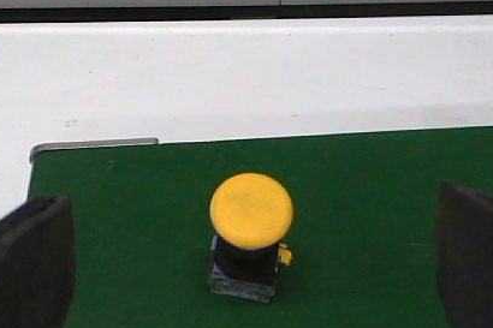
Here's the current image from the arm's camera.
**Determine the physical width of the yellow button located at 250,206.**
I'd say 4 cm.

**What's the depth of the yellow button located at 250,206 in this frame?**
Roughly 28 cm from the viewpoint.

